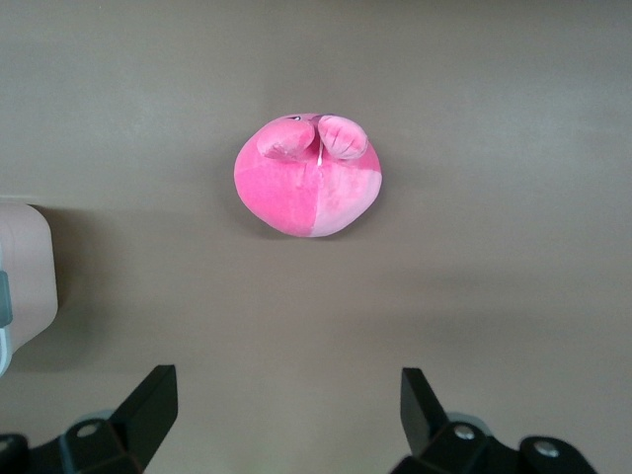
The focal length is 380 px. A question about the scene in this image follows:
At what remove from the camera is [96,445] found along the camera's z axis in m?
0.10

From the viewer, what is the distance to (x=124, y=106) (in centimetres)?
53.5

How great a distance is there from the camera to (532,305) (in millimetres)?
600

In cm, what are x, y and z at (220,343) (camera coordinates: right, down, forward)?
(-15.2, 16.3, 59.4)

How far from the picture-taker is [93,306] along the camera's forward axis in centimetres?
57.8

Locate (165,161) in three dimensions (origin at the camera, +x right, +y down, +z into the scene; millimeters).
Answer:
(-220, -111, 548)

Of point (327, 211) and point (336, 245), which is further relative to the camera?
point (336, 245)

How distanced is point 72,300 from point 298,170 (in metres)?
0.42

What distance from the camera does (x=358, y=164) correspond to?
17.31 inches

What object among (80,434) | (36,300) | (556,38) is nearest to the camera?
(80,434)

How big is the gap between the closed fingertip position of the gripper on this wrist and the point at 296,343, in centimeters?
44.8

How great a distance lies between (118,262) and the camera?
22.40 inches

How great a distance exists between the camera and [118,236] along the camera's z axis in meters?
0.56

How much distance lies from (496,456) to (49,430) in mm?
741

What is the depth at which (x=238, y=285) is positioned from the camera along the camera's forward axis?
0.58 meters

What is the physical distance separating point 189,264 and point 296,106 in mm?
281

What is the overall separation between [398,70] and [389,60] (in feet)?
0.06

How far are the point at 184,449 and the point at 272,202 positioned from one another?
17.92 inches

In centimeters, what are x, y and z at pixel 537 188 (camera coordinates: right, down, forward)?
(33.0, -7.6, 57.1)

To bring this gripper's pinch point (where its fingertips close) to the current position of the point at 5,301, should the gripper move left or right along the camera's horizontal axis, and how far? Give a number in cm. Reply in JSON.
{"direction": "left", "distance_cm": 34.9}

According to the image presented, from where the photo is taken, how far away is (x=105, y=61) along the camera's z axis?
0.53 metres

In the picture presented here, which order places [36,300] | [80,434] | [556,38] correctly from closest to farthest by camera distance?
[80,434] < [36,300] < [556,38]

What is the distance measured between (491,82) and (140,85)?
19.60 inches

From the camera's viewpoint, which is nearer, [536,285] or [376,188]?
[376,188]

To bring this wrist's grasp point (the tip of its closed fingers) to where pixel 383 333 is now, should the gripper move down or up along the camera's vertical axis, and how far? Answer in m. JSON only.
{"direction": "down", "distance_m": 0.089}

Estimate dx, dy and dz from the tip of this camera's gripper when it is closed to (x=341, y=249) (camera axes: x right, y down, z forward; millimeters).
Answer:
(45, -43, 413)

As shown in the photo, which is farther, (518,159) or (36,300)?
(518,159)
